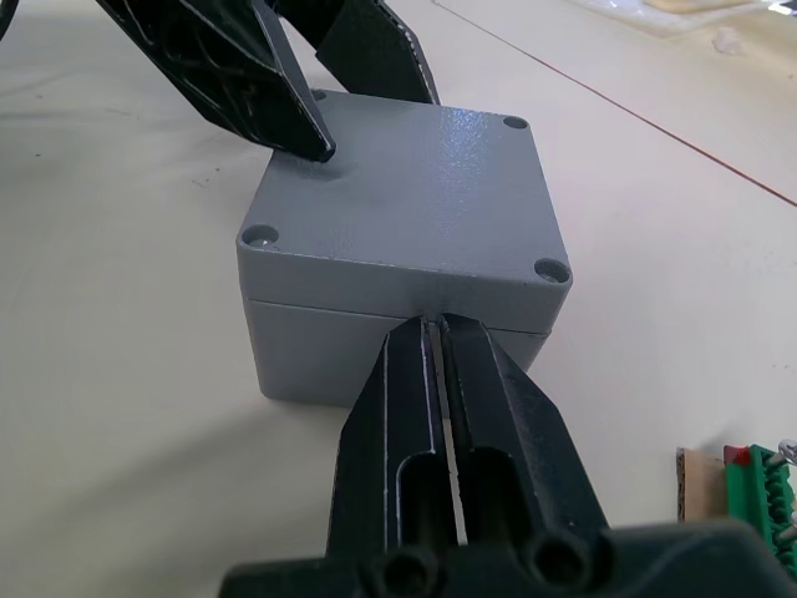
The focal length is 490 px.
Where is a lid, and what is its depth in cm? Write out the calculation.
Position in the image: (411, 186)
Endpoints: (256, 191), (558, 229)
Size in pixels = √((558 - 256)² + (229 - 191)²) = 304 px
Actual size ≈ 6.7 cm
Distance = focal length · actual size / size in pixels = 490 · 6.7 / 304 = 10.8 cm
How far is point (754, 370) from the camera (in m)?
0.17
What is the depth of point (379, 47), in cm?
15.8
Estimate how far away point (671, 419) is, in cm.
15.1
